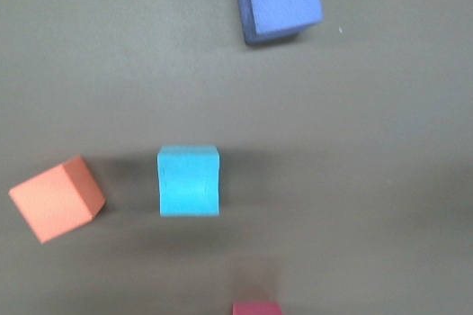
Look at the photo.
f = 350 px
Set the gripper width for the resting block near column 62, row 198: how wide is it? Reply in plain English.

I'd say 80 millimetres.

Give me the depth of the resting block near column 62, row 198. Reply in plain English.

Approximately 333 millimetres.

